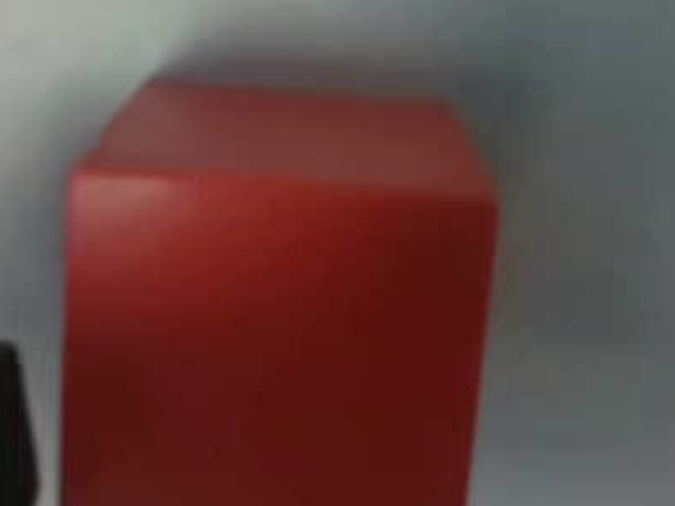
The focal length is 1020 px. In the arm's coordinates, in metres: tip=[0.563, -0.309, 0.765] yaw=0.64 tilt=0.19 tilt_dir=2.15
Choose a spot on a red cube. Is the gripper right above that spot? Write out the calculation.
Red cube: at (285, 224)
Going straight down, the gripper lands at: (352, 388)
Gap right in the image ≈ -0.008 m
Gap up in the image ≈ 0.026 m
Image right, in the arm's axes = (cos(yaw), sin(yaw)) = (cos(0.64), sin(0.64)) = (0.802, 0.597)
Image up, in the arm's axes = (-sin(yaw), cos(yaw)) = (-0.597, 0.802)
Move = gap right × image right + gap up × image up = -0.008 × (0.802, 0.597) + 0.026 × (-0.597, 0.802) = (-0.022, 0.016) m
Goal = tip + move = (0.563, -0.309) + (-0.022, 0.016) = (0.541, -0.293) m
Length of the move = √((-0.022)² + 0.016²) = 0.027 m
Lined up (within 0.02 m)? 0.027 ≥ 0.02, so no
